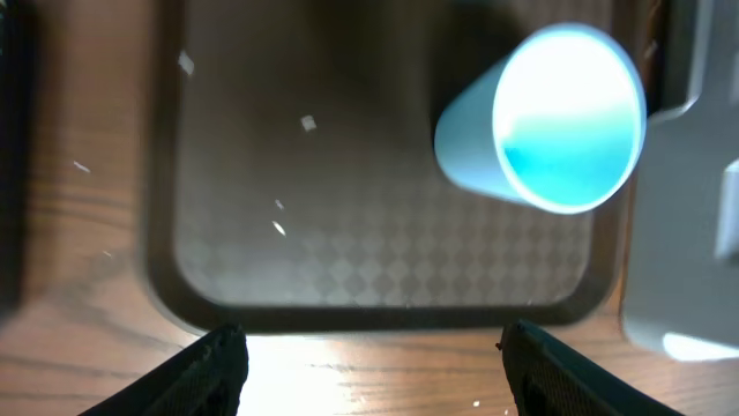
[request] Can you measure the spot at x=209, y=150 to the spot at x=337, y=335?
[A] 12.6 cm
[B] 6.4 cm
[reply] A
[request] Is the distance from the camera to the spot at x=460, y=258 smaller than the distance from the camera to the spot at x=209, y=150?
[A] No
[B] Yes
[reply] A
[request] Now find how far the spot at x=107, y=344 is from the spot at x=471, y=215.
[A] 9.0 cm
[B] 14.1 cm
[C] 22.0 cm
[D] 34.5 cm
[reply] C
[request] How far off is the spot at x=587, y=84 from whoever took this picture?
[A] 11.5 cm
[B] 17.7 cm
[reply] B
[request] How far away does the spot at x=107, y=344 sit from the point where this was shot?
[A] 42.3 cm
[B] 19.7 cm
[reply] B
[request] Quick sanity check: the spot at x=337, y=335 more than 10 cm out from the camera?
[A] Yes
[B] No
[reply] A
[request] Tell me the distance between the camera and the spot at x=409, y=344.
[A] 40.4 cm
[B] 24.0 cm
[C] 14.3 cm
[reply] B
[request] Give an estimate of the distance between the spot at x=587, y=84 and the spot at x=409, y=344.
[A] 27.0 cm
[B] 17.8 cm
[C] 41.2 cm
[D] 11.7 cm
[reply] B
